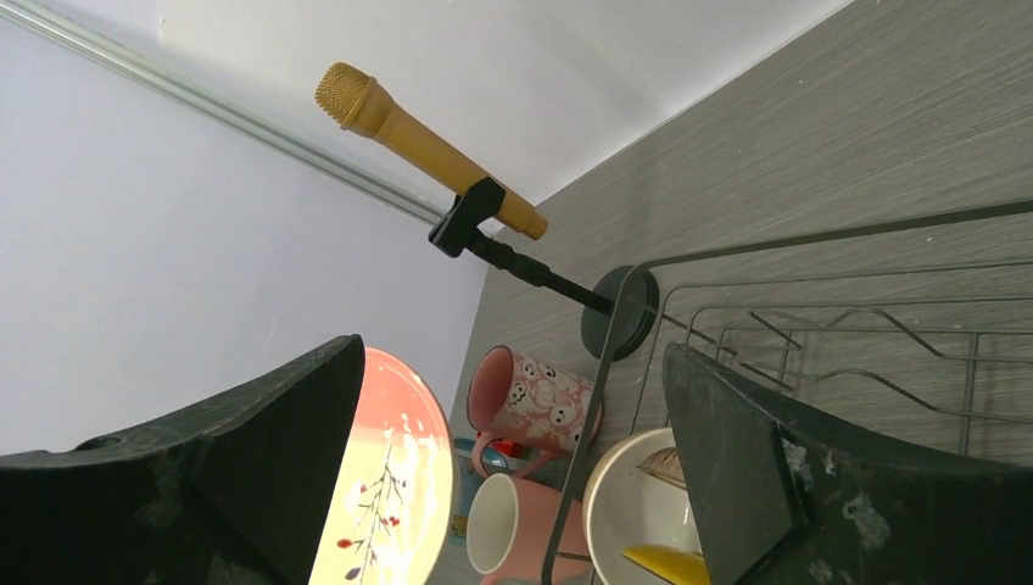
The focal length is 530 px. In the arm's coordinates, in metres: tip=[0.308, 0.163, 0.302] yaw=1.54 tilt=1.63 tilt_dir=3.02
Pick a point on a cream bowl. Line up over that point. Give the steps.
Cream bowl: pixel (636, 506)
Spot straight below the gripper: (982, 561)
Offset right in the picture ≈ -0.140 m
Offset up in the picture ≈ 0.055 m
Picture right, in the arm's axes = (cos(yaw), sin(yaw)) = (cos(1.54), sin(1.54)) = (0.031, 1.000)
Picture up, in the arm's axes = (-sin(yaw), cos(yaw)) = (-1.000, 0.031)
Move = offset right × picture right + offset up × picture up = -0.140 × (0.031, 1.000) + 0.055 × (-1.000, 0.031) = (-0.059, -0.138) m
Target = tip + move = (0.308, 0.163) + (-0.059, -0.138) = (0.249, 0.025) m
Length of the move = √((-0.059)² + (-0.138)²) = 0.150 m
Lined up to begin with (within 0.02 m)? 0.150 ≥ 0.02, so no
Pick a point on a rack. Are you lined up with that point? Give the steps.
Rack: pixel (791, 341)
Spot straight below the gripper: (982, 561)
Offset right in the picture ≈ -0.032 m
Offset up in the picture ≈ 0.158 m
Picture right, in the arm's axes = (cos(yaw), sin(yaw)) = (cos(1.54), sin(1.54)) = (0.031, 1.000)
Picture up, in the arm's axes = (-sin(yaw), cos(yaw)) = (-1.000, 0.031)
Move = offset right × picture right + offset up × picture up = -0.032 × (0.031, 1.000) + 0.158 × (-1.000, 0.031) = (-0.159, -0.027) m
Target = tip + move = (0.308, 0.163) + (-0.159, -0.027) = (0.149, 0.136) m
Length of the move = √((-0.159)² + (-0.027)²) = 0.161 m
Lined up (within 0.02 m)? 0.161 ≥ 0.02, so no
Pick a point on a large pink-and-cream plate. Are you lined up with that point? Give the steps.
Large pink-and-cream plate: pixel (385, 529)
Spot straight below the gripper: (982, 561)
Offset right in the picture ≈ -0.261 m
Offset up in the picture ≈ 0.051 m
Picture right, in the arm's axes = (cos(yaw), sin(yaw)) = (cos(1.54), sin(1.54)) = (0.031, 1.000)
Picture up, in the arm's axes = (-sin(yaw), cos(yaw)) = (-1.000, 0.031)
Move = offset right × picture right + offset up × picture up = -0.261 × (0.031, 1.000) + 0.051 × (-1.000, 0.031) = (-0.059, -0.259) m
Target = tip + move = (0.308, 0.163) + (-0.059, -0.259) = (0.249, -0.096) m
Length of the move = √((-0.059)² + (-0.259)²) = 0.266 m
Lined up (within 0.02 m)? 0.266 ≥ 0.02, so no
